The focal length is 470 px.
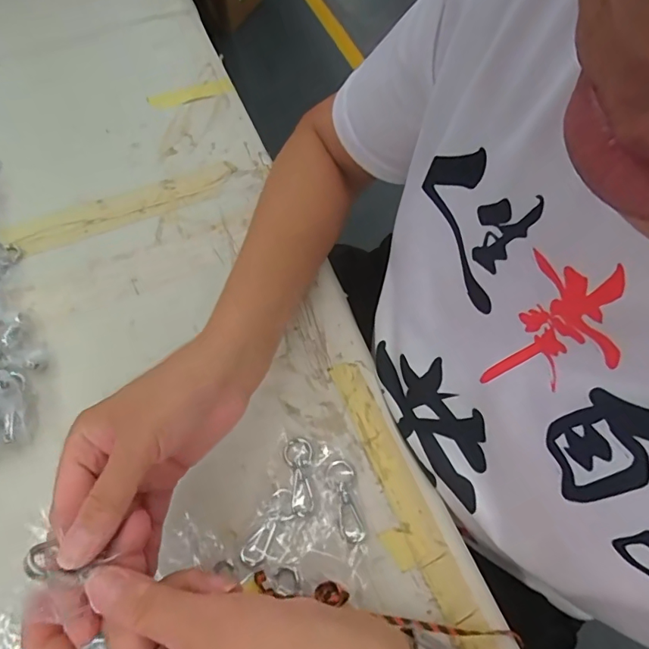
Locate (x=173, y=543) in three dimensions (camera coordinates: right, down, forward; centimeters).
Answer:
(-10.7, 15.5, 33.6)

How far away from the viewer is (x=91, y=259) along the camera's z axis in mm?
451

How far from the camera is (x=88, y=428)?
0.278 meters

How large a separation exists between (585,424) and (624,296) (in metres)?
0.068

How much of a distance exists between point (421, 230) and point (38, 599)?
0.308m

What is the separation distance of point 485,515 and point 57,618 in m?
0.259

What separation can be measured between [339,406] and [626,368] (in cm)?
21.8

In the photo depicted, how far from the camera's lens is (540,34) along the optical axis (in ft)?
0.693

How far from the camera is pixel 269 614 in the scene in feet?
0.780

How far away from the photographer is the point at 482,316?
0.960 ft

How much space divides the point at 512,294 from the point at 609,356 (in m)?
0.066

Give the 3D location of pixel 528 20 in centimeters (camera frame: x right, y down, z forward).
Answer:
(9.3, -13.9, 21.4)

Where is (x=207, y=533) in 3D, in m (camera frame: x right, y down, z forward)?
(-0.084, 0.151, 0.343)

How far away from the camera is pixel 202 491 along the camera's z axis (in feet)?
1.167

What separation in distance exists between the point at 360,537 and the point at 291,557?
0.050 metres

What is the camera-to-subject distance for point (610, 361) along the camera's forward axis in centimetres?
21.7

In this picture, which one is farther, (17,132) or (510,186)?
(17,132)

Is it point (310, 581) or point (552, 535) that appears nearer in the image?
point (552, 535)

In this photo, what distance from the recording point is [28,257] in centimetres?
45.0

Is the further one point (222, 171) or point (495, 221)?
point (222, 171)

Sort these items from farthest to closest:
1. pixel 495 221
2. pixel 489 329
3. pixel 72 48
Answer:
1. pixel 72 48
2. pixel 489 329
3. pixel 495 221

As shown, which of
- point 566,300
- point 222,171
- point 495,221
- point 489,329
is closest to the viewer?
point 566,300

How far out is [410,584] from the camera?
33.4 centimetres
